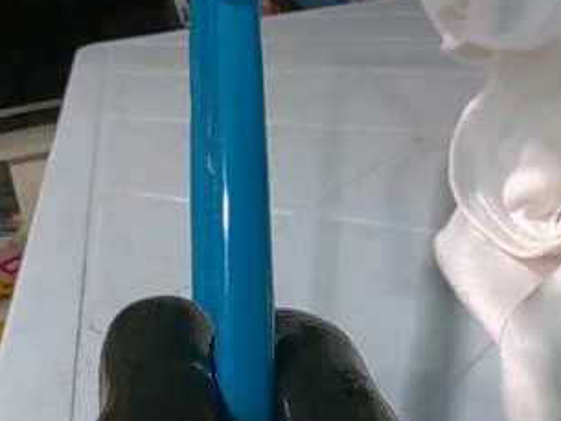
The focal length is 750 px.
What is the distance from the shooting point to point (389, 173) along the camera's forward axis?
0.371 m

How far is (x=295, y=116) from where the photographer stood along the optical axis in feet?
1.552

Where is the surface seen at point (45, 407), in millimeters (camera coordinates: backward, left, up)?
(-222, 73, -61)

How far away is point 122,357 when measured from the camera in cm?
7.8

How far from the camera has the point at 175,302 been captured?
8.8cm

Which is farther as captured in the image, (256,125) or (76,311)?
(76,311)

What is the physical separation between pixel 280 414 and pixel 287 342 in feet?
0.038

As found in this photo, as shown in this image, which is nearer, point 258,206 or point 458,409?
point 258,206

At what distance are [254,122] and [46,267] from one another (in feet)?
0.775

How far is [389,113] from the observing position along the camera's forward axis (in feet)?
1.508

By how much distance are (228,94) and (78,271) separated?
222mm

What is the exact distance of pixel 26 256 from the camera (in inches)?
12.74

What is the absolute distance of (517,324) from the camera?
0.194 metres

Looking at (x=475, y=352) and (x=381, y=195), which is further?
(x=381, y=195)

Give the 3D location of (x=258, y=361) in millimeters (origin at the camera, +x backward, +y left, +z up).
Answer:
(-78, 2, -16)

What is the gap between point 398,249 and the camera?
0.298 meters

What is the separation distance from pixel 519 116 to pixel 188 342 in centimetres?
21.6

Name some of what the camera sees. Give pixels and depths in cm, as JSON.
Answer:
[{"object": "blue bar", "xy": [230, 135], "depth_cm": 9.8}]
